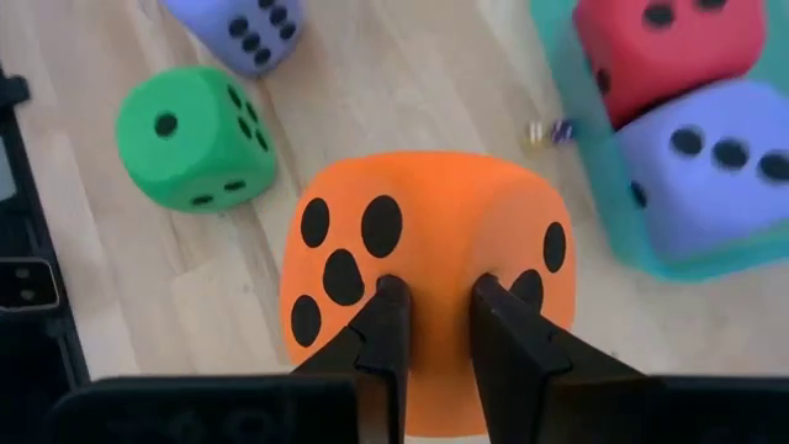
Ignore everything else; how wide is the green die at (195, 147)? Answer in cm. 9.5
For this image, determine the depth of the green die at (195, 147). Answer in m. 0.253
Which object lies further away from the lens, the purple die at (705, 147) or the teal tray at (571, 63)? teal tray
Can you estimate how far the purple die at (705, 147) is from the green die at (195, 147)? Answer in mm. 295
